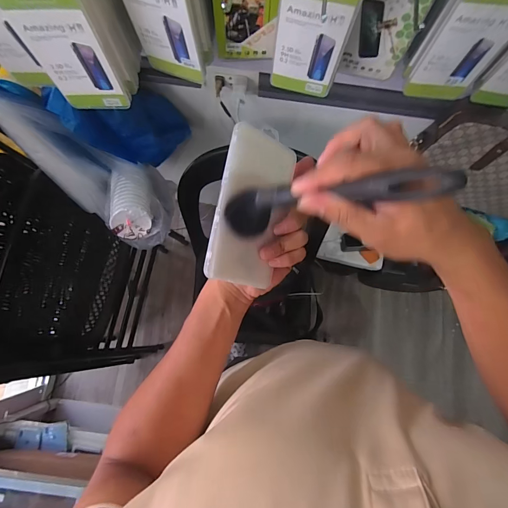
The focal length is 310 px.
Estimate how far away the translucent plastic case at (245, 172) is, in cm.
33.4
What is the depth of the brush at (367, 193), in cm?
26.2
